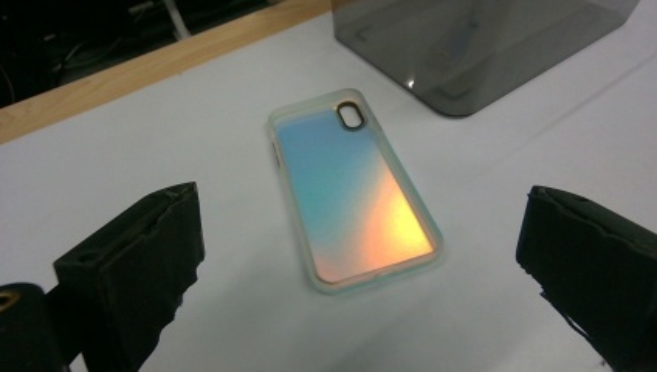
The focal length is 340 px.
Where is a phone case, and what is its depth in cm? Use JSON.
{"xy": [371, 234], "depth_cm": 19.7}
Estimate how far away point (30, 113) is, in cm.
32.6
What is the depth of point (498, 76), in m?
0.229
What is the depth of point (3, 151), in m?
0.269
